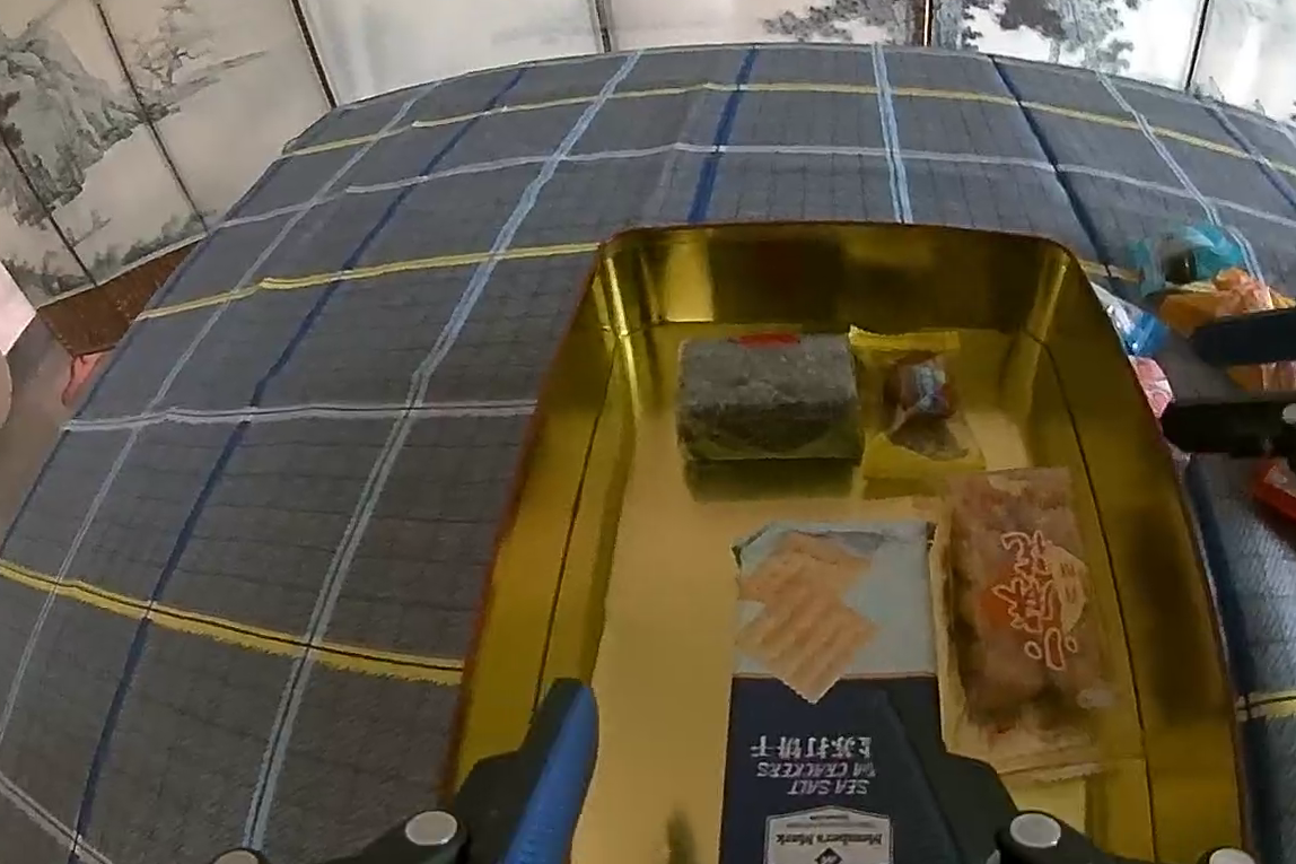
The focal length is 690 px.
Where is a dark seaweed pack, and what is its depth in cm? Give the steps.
Location: (763, 398)
Opposite edges: (677, 402), (858, 399)
Size in pixels = sqrt((858 - 677)^2 + (402 - 399)^2) = 181 px
Physical size ≈ 5.7 cm
Depth = focal length * physical size / size in pixels = 690 * 5.7 / 181 = 21.7 cm
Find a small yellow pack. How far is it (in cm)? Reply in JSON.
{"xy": [919, 409], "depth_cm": 21.4}
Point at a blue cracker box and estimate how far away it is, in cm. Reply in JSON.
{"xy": [823, 714], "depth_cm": 16.6}
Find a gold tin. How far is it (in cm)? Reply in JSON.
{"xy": [575, 522], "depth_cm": 21.4}
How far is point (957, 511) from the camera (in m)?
0.198
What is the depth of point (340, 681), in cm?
19.8
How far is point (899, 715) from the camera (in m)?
0.100
